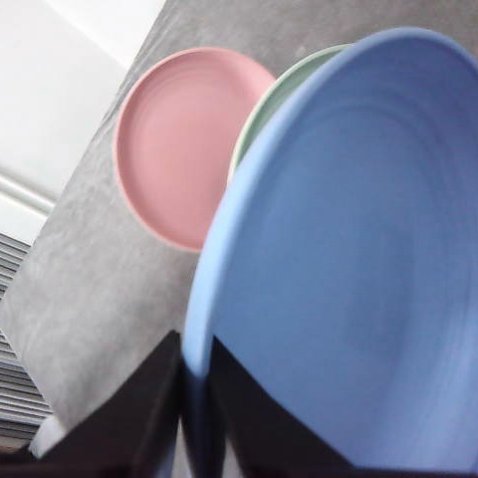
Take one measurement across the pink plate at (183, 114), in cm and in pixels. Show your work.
Physical span ≈ 17.7 cm
Edges: (142, 220), (217, 49)
Span in pixels = sqrt((217 - 142)^2 + (220 - 49)^2) = 187 px
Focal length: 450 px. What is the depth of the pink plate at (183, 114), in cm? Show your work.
Depth = focal length * physical span / span in pixels = 450 * 17.7 / 187 = 42.6 cm
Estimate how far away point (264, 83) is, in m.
0.437
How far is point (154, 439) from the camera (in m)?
0.080
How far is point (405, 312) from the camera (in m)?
0.171
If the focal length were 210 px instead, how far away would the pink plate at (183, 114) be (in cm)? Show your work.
Depth = focal length * physical span / span in pixels = 210 * 17.7 / 187 = 19.9 cm
